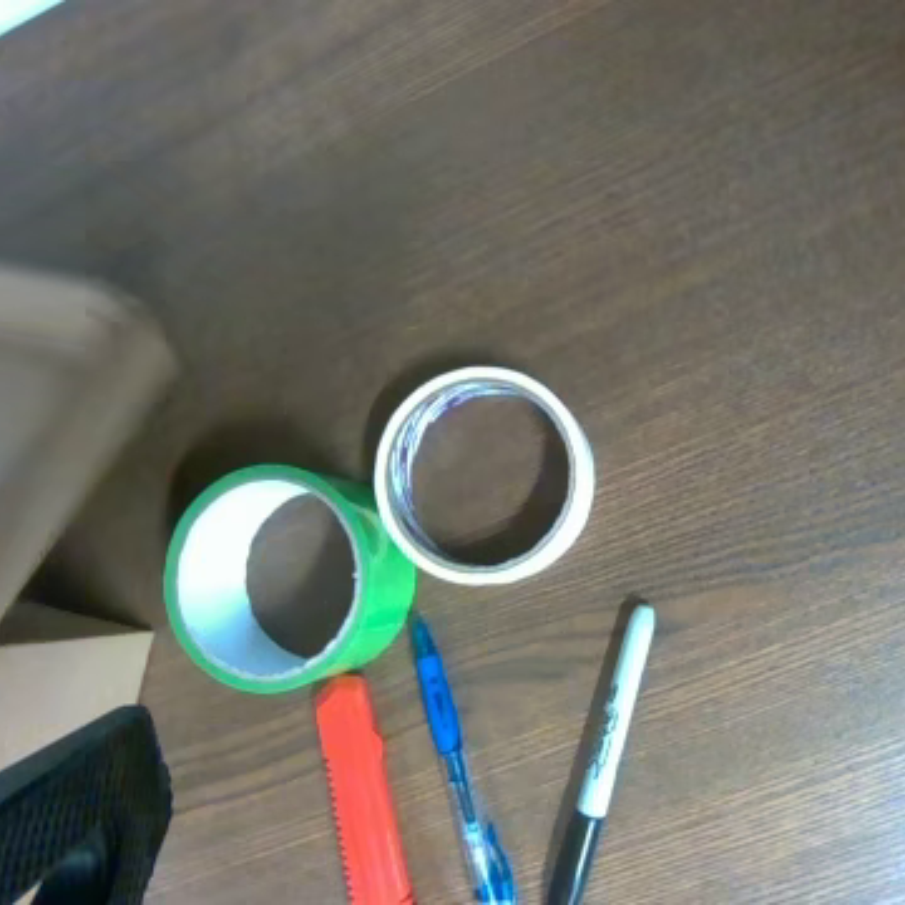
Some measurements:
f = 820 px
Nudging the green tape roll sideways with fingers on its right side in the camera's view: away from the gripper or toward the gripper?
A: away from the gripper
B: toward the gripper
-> A
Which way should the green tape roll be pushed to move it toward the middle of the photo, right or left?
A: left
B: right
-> B
